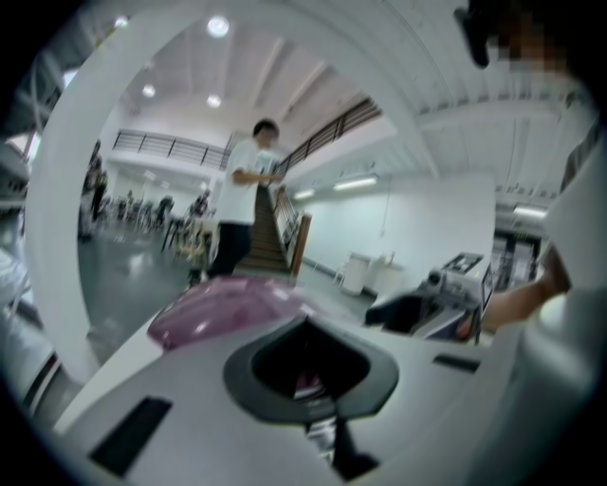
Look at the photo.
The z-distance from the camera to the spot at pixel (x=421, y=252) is 2.02 metres.
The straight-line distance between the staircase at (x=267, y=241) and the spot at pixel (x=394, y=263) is 2.77 metres.
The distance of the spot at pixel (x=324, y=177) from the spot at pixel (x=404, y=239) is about 2.55 metres.
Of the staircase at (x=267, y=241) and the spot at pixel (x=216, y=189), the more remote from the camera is the spot at pixel (x=216, y=189).
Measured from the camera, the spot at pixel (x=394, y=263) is 2.41 metres away.
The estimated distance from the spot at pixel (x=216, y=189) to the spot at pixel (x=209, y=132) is 2.68 metres.
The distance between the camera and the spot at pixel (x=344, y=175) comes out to 3.26 metres.
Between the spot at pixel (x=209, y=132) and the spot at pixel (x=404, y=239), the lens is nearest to the spot at pixel (x=404, y=239).
